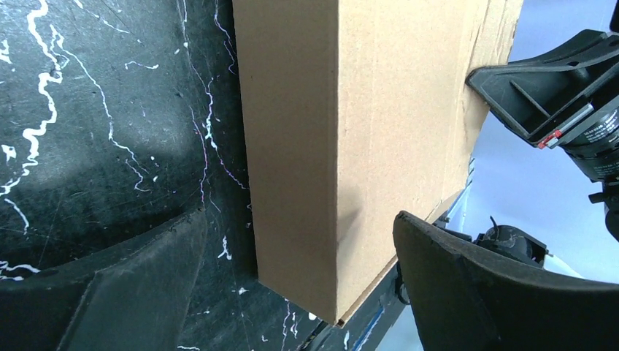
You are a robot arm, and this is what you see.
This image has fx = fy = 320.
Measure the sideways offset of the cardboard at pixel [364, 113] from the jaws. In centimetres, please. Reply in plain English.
The lateral offset of the cardboard at pixel [364, 113] from the gripper fingertips is 3 cm to the right.
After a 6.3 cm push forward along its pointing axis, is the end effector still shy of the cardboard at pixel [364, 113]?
no
